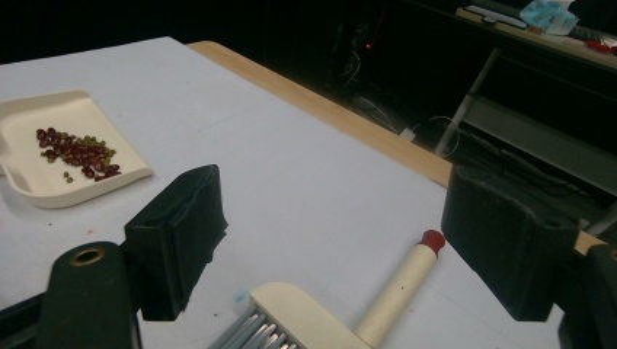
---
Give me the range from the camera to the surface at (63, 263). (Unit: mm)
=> 61 millimeters
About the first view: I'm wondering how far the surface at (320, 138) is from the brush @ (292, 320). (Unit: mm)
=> 261 millimeters
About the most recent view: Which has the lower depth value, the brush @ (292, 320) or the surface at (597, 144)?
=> the brush @ (292, 320)
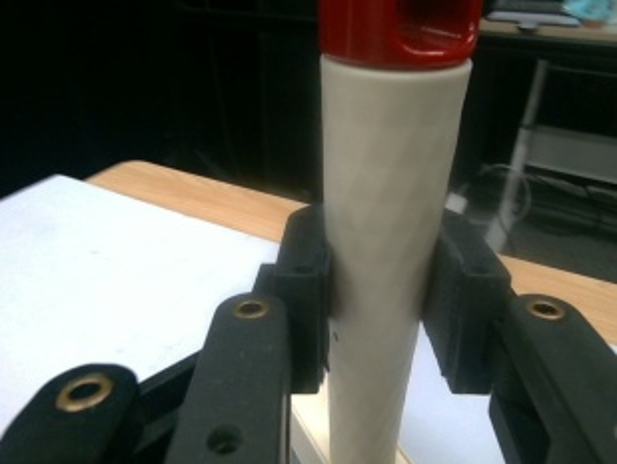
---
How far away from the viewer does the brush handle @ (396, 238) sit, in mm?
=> 80 millimeters
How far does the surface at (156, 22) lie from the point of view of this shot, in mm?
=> 1295 millimeters
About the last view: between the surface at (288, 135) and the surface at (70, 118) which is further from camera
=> the surface at (288, 135)
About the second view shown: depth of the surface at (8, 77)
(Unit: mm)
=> 1030 millimeters
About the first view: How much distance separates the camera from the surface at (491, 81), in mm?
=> 1392 millimeters
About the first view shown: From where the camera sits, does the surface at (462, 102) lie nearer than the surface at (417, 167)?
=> no
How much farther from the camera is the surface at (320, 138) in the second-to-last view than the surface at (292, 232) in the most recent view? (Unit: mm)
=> 333 millimeters
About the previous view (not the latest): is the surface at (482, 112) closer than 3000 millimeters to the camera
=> yes
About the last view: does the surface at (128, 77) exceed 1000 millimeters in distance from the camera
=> yes
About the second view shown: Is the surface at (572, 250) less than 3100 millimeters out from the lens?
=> yes
